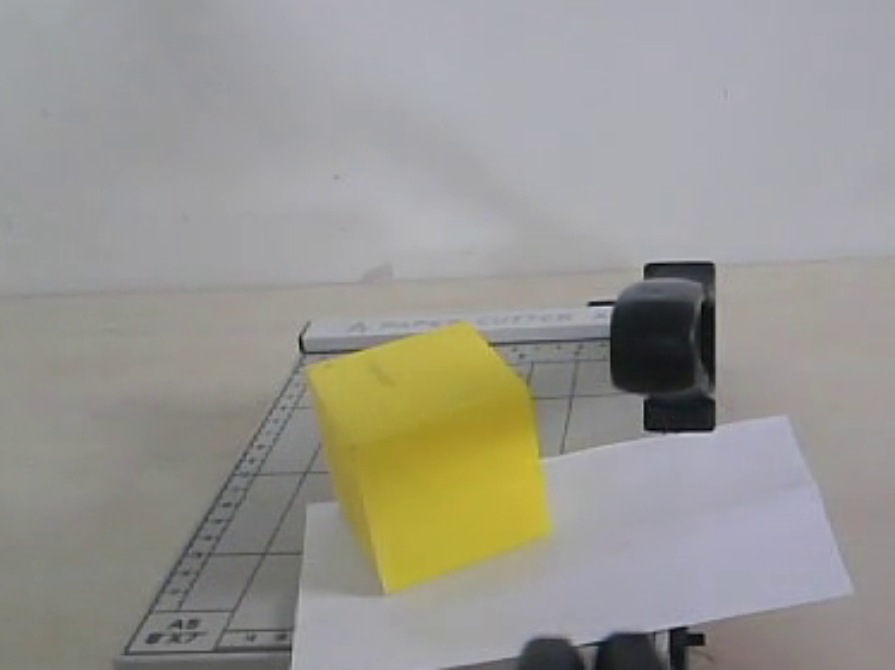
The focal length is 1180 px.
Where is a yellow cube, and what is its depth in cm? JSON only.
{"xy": [424, 417], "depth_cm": 37.2}
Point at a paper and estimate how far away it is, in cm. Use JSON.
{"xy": [680, 527], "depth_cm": 40.4}
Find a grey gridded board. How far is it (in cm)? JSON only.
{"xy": [202, 664], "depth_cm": 37.8}
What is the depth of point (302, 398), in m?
0.52
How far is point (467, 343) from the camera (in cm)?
41.1
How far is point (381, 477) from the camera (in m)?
0.37
